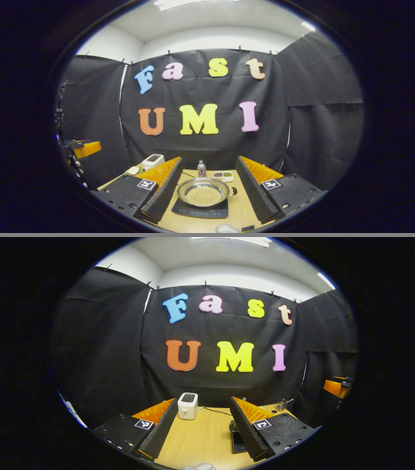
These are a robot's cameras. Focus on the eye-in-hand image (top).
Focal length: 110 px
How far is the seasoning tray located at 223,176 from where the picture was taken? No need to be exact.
707 mm.
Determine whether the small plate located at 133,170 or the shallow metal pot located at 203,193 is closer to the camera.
The shallow metal pot.
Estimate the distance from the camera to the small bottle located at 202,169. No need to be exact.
675 mm.
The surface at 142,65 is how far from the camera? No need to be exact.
1037 mm.
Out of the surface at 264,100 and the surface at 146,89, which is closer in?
The surface at 264,100.
